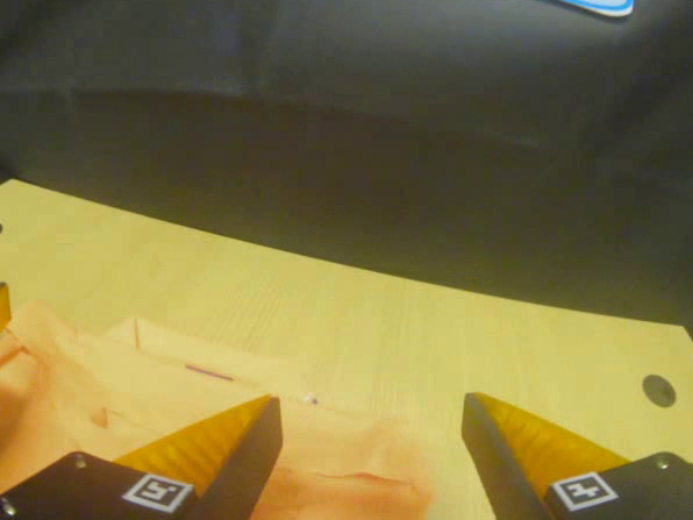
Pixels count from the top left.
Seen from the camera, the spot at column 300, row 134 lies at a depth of 33.6 cm.
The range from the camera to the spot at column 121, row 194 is 41.3 cm.
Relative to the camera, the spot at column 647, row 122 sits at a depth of 25.4 cm.
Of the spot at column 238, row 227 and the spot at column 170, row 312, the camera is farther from the spot at column 238, row 227.
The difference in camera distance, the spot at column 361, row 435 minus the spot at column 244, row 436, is 12.1 cm.
